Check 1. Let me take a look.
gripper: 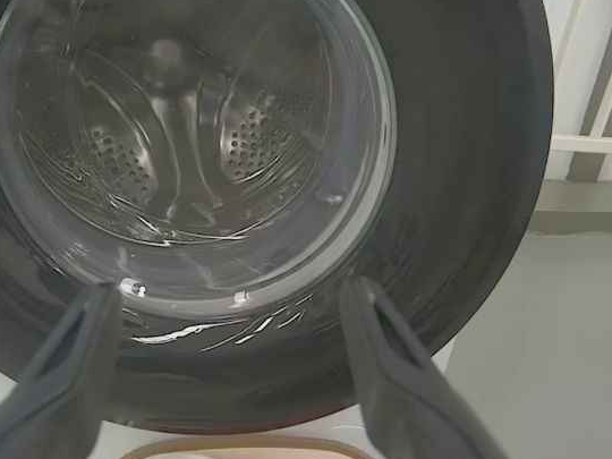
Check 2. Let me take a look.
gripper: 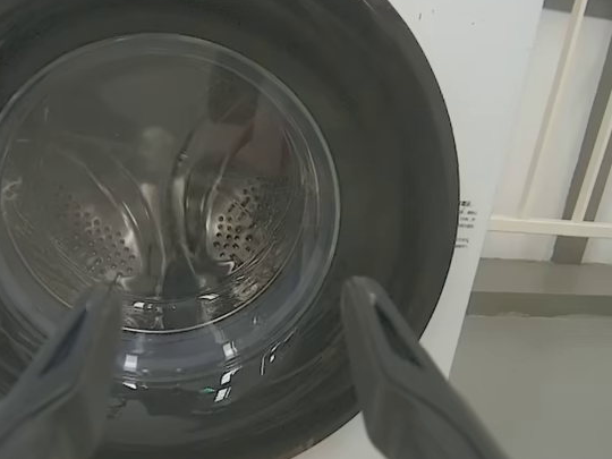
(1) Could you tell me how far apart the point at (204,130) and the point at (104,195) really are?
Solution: 10.9 centimetres
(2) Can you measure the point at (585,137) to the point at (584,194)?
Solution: 18.1 centimetres
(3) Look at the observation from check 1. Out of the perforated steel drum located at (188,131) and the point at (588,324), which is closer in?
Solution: the perforated steel drum located at (188,131)
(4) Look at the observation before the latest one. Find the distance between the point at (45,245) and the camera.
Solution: 46.8 centimetres
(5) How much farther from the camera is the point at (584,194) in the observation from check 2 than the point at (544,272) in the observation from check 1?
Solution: 42.3 centimetres
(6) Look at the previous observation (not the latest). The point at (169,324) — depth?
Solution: 49.3 centimetres
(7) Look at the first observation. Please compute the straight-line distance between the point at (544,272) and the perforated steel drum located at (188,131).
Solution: 117.8 centimetres
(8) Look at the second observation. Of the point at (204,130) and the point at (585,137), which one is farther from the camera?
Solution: the point at (585,137)
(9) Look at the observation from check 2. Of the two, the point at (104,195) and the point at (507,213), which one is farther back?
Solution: the point at (507,213)
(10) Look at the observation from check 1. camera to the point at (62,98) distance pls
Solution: 44.5 centimetres
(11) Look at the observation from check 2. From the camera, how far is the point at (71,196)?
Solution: 47.2 centimetres
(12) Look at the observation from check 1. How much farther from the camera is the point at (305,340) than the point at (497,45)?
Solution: 12.1 centimetres
